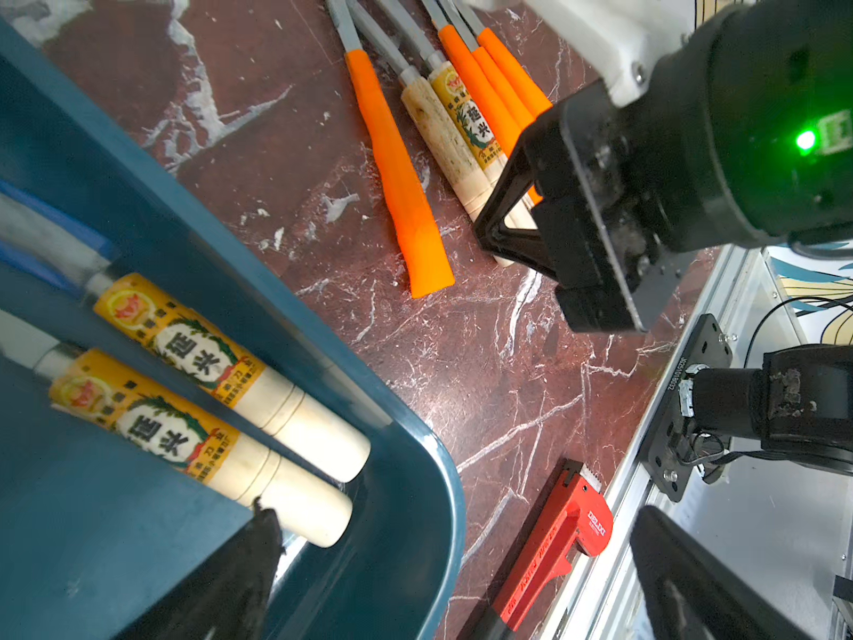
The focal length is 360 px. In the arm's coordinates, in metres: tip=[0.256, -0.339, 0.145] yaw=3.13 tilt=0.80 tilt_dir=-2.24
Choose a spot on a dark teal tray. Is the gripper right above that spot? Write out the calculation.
Dark teal tray: pixel (80, 527)
Going straight down, the gripper lands at: (350, 452)
Gap right in the picture: about -0.101 m
Gap up in the picture: about -0.019 m
Picture right, in the arm's axes = (cos(yaw), sin(yaw)) = (cos(3.13), sin(3.13)) = (-1.000, 0.012)
Picture up, in the arm's axes = (-sin(yaw), cos(yaw)) = (-0.012, -1.000)
Move = gap right * picture right + gap up * picture up = -0.101 * (-1.000, 0.012) + (-0.019) * (-0.012, -1.000) = (0.101, 0.018) m
Target = tip + move = (0.256, -0.339) + (0.101, 0.018) = (0.357, -0.321) m
Length of the move = sqrt(0.101^2 + 0.018^2) = 0.103 m
Lined up (within 0.02 m)? 0.103 >= 0.02, so no
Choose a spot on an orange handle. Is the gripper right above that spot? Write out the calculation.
Orange handle: pixel (432, 276)
Going straight down, the gripper lands at: (350, 452)
Gap right in the picture: about 0.052 m
Gap up in the picture: about 0.095 m
Picture right, in the arm's axes = (cos(yaw), sin(yaw)) = (cos(3.13), sin(3.13)) = (-1.000, 0.012)
Picture up, in the arm's axes = (-sin(yaw), cos(yaw)) = (-0.012, -1.000)
Move = gap right * picture right + gap up * picture up = 0.052 * (-1.000, 0.012) + 0.095 * (-0.012, -1.000) = (-0.053, -0.094) m
Target = tip + move = (0.256, -0.339) + (-0.053, -0.094) = (0.203, -0.433) m
Length of the move = sqrt((-0.053)^2 + (-0.094)^2) = 0.108 m
Lined up (within 0.02 m)? 0.108 >= 0.02, so no
